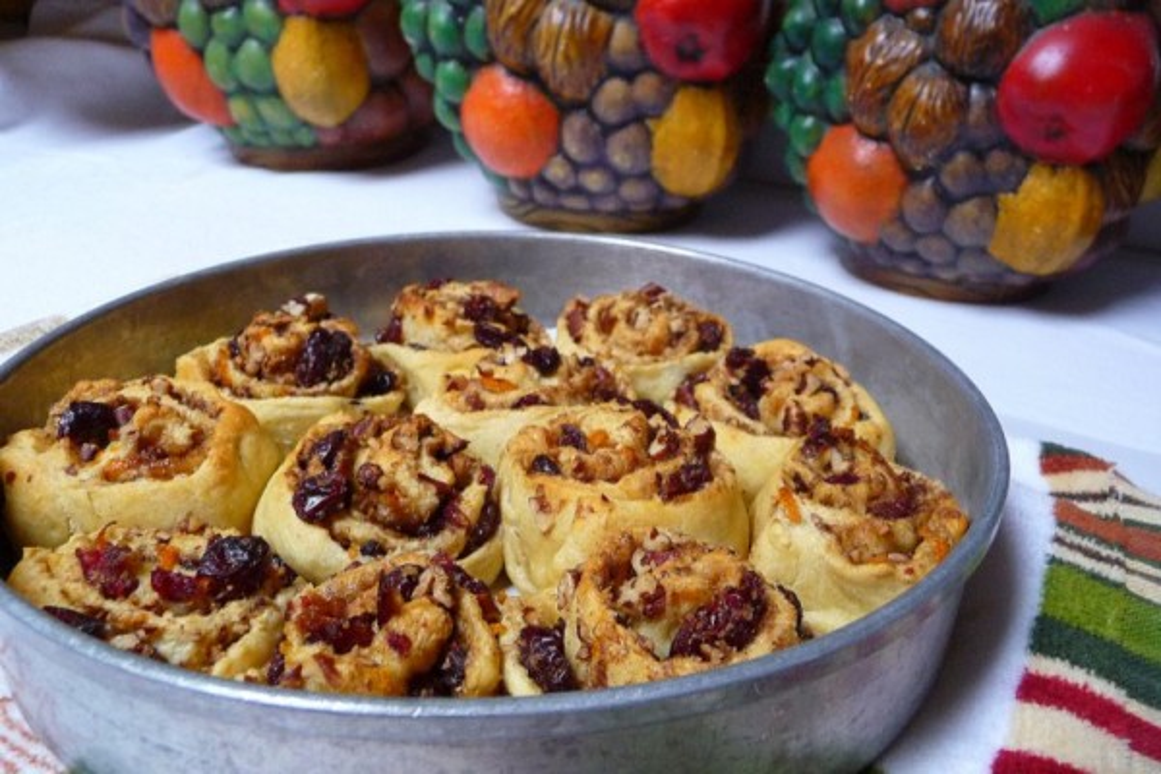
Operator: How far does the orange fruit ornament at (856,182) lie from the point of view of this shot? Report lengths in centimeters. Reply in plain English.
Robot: The range from the camera to the orange fruit ornament at (856,182) is 61.1 cm.
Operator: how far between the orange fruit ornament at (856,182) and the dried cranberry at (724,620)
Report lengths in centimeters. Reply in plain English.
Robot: The straight-line distance between the orange fruit ornament at (856,182) and the dried cranberry at (724,620) is 23.6 cm.
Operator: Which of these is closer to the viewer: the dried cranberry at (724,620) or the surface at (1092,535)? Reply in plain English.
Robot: Between the dried cranberry at (724,620) and the surface at (1092,535), the one more in the foreground is the dried cranberry at (724,620).
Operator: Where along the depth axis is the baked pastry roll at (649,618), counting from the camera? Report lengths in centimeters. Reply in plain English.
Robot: The baked pastry roll at (649,618) is at a depth of 42.4 cm.
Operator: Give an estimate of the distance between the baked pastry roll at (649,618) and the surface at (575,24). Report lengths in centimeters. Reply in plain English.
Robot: The estimated distance from the surface at (575,24) to the baked pastry roll at (649,618) is 26.7 cm.
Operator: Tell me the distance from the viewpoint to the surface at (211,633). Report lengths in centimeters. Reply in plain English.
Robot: Looking through the camera, the surface at (211,633) is about 42.8 cm away.
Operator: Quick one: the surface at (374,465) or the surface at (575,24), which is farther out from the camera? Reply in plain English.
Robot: Of the surface at (575,24) and the surface at (374,465), the one farther from the camera is the surface at (575,24).
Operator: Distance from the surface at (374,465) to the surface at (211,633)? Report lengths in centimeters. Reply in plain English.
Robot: The straight-line distance between the surface at (211,633) and the surface at (374,465) is 7.1 cm.
